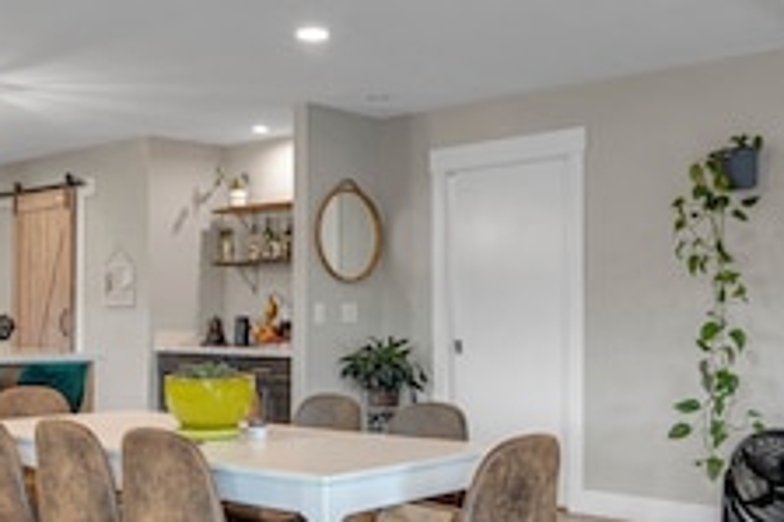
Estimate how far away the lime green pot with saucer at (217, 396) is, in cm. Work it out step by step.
Edge pixels: (163, 400), (260, 400)
Actual size ≈ 31.2 cm
Apparent size = 260 - 163 = 97 px
Focal length ≈ 1080 px
Distance = focal length * actual size / apparent size = 1080 * 31.2 / 97 = 347.4 cm
